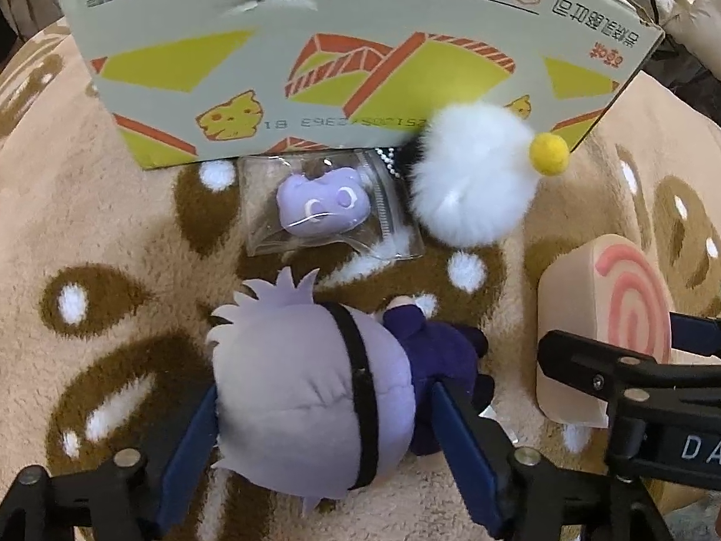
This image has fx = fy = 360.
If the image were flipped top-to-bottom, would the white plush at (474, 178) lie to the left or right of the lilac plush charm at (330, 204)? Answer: right
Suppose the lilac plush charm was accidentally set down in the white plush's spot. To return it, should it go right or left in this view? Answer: left
